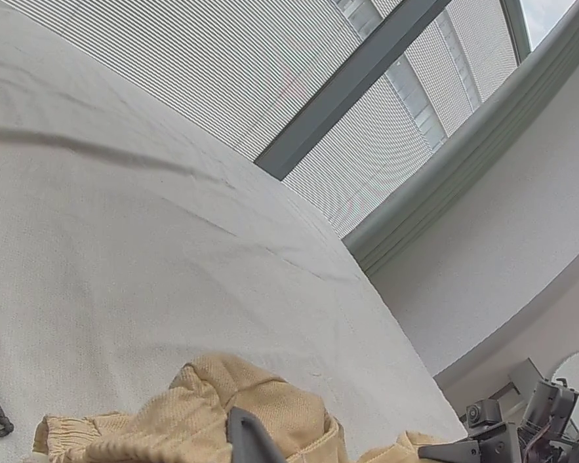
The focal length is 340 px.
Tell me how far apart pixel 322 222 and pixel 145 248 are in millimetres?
1220

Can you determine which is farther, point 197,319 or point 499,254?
point 499,254

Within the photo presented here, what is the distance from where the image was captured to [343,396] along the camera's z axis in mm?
537

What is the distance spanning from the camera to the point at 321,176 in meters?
1.698

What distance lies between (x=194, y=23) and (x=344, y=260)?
1.040 meters

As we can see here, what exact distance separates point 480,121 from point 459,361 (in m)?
1.346

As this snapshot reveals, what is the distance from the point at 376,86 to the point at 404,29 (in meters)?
0.281

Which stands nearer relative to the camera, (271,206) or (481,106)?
(271,206)

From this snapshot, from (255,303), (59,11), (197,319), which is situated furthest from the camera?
(59,11)

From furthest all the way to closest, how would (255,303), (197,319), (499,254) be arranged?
1. (499,254)
2. (255,303)
3. (197,319)

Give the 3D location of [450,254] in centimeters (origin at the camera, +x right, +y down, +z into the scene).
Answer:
(101.0, 13.6, 208.7)

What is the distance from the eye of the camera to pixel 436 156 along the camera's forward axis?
6.190 feet

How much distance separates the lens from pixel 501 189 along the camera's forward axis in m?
2.022

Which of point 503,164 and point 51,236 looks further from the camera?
point 503,164

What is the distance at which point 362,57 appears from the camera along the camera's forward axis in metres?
1.430

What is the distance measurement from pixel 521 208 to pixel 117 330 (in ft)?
7.495

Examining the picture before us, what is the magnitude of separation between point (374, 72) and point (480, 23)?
0.761 metres

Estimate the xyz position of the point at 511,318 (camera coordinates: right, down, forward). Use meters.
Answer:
(1.276, 0.475, 1.790)

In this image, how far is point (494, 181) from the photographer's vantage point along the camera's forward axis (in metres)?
2.061

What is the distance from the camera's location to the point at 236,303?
0.487 metres

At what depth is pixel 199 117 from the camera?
1298 mm

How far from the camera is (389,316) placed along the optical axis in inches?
50.40

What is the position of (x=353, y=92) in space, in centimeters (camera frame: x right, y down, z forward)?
(29.3, -59.5, 143.7)
